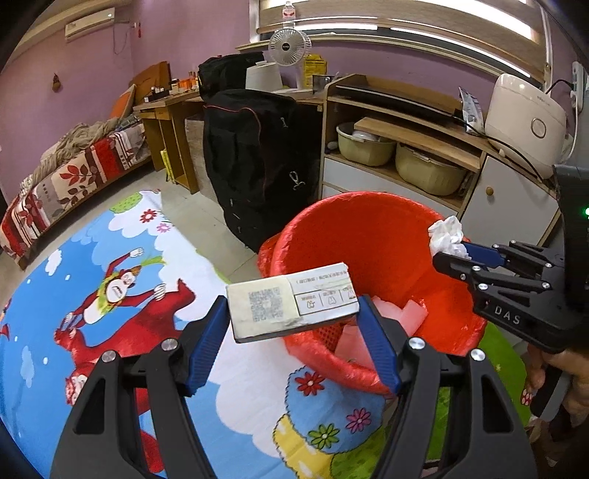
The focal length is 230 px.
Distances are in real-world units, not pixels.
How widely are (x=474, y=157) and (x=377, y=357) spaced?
1.988ft

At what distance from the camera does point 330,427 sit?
0.464 ft

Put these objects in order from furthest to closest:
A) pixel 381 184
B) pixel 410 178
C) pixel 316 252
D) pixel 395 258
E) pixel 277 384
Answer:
1. pixel 381 184
2. pixel 410 178
3. pixel 395 258
4. pixel 316 252
5. pixel 277 384

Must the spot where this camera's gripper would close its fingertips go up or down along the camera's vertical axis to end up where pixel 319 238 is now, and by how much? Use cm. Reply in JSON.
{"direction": "up", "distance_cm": 4.0}

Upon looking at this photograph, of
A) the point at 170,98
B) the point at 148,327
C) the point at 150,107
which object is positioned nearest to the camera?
the point at 148,327

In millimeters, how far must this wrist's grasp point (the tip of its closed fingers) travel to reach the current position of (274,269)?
96

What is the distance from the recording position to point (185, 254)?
0.943 ft

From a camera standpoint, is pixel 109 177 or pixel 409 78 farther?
pixel 109 177

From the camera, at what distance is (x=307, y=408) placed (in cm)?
15.5

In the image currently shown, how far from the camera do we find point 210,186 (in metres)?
1.354

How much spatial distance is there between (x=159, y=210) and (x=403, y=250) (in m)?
0.444

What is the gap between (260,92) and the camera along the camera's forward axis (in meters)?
0.640

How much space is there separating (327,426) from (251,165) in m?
0.749

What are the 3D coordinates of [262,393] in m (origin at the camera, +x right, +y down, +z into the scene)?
(-0.027, 0.132, 0.165)

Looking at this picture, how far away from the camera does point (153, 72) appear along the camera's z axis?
4.721 feet

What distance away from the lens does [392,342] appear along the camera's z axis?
72mm

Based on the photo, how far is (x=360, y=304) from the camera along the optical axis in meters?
0.109

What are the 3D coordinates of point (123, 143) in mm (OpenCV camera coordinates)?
(-1532, -890, 1482)

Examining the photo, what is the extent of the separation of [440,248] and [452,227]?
3.3cm

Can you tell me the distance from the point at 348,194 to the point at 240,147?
54.5cm

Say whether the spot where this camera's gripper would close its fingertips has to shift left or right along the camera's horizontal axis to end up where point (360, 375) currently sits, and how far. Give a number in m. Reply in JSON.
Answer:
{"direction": "right", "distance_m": 0.053}

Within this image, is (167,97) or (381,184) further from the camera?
(167,97)

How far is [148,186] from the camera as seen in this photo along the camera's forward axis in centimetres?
168.1

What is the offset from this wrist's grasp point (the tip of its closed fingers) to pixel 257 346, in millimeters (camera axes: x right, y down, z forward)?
(-34, 64, 69)

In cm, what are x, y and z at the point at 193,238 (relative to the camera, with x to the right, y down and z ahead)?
(-56.8, -2.0, 121.0)

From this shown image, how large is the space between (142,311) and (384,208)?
354 millimetres
